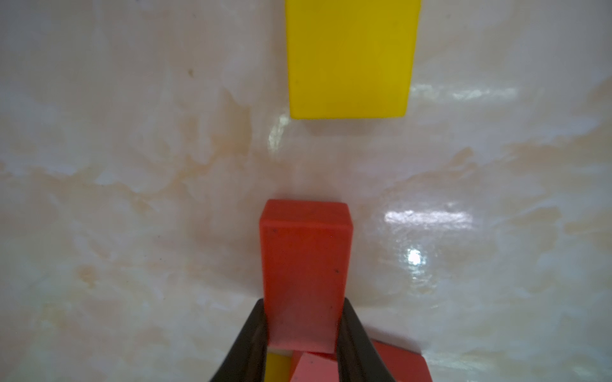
Q1. How much must you move, and which ways, to put your fingers on the red block seen at (306, 257)? (Unit: m)
A1. About 0.001 m to the right, 0.036 m up and 0.008 m back.

